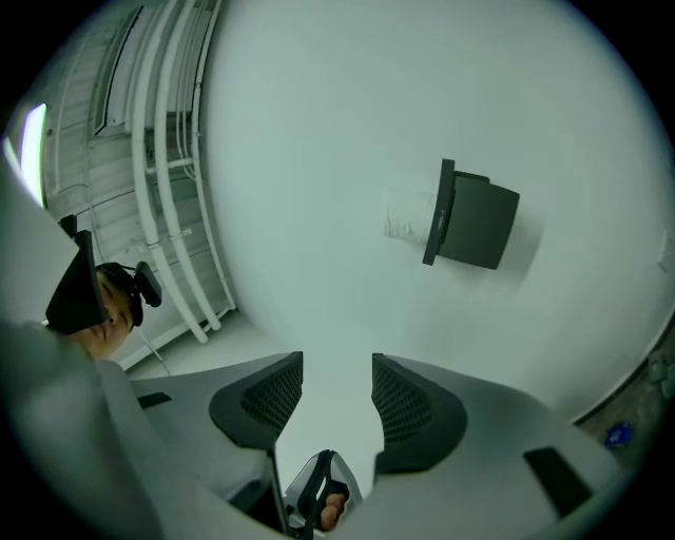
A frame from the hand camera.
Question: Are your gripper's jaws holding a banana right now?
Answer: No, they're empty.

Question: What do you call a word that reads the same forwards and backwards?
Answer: A word like that is called a palindrome.

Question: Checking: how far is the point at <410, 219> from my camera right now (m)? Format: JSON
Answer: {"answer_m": 0.250}

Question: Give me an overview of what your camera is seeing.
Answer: My two open jaws with dark textured pads point toward a broad, pale surface with a dark, boxy object on it. On the left, someone wearing dark gear on their head is partly in view, near white pipes and a bright light. A hand on a grip shows at the bottom, and something blue is over at the lower right.

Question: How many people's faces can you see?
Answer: I can see one face.

